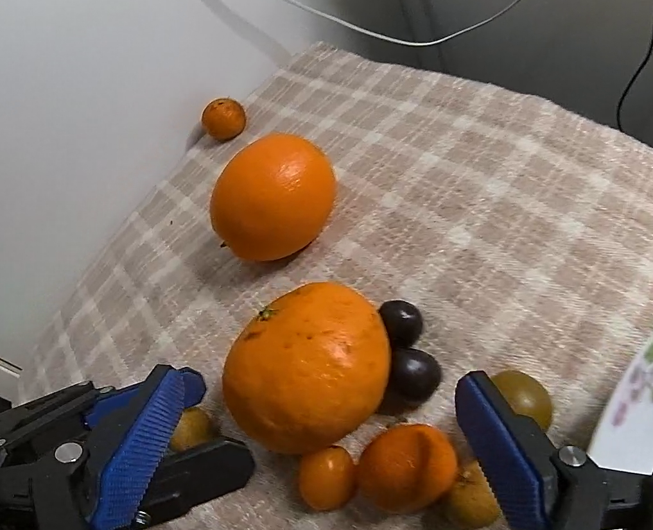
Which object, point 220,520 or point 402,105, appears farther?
point 402,105

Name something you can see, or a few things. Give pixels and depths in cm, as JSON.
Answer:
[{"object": "mandarin", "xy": [406, 464], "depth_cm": 12.3}, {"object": "large orange", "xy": [305, 369], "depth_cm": 12.8}, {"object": "beige checked cloth", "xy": [538, 195], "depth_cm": 19.2}, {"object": "yellowish fruit", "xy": [469, 500], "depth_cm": 11.7}, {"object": "green-brown fruit", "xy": [528, 394], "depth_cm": 12.6}, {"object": "tiny orange", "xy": [223, 118], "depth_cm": 31.3}]

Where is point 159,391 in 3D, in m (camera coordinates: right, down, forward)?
(-0.045, 0.034, 0.096)

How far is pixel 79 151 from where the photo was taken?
0.906 ft

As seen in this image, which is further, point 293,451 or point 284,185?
point 284,185

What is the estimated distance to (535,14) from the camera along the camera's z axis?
28.8 centimetres

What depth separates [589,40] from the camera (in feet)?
0.855

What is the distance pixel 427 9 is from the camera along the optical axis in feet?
1.304

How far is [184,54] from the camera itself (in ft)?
0.974

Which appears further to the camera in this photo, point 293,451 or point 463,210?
point 463,210

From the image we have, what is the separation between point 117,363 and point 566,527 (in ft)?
0.872

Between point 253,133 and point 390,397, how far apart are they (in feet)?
0.808

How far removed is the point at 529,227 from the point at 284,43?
0.303 metres

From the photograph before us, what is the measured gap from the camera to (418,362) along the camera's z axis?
15.5 cm

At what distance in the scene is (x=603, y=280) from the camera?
0.156 metres

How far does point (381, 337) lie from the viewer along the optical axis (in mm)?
143

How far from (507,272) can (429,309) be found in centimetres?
4.3

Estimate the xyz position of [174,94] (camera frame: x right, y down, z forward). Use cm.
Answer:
(-13.4, -15.3, 31.1)
